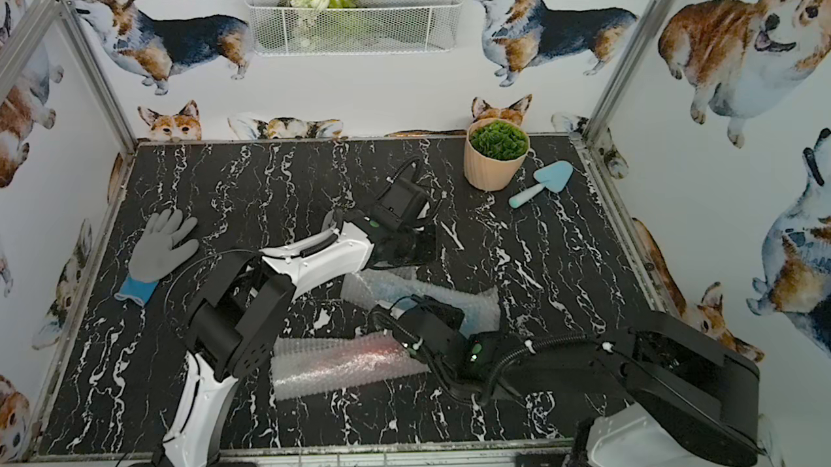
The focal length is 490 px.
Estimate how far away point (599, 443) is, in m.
0.629
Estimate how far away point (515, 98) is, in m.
1.200
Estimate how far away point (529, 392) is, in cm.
59.4
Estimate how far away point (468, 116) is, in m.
1.257
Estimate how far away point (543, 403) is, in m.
0.835
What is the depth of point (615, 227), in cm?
108.6
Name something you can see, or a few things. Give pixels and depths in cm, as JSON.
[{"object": "grey work glove", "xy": [164, 245], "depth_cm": 103.0}, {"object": "teal garden trowel", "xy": [554, 176], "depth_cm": 115.9}, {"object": "potted green plant", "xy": [496, 150], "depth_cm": 106.4}]
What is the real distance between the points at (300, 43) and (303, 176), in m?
0.358
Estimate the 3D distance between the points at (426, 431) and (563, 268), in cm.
43.8
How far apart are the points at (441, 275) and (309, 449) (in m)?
0.405
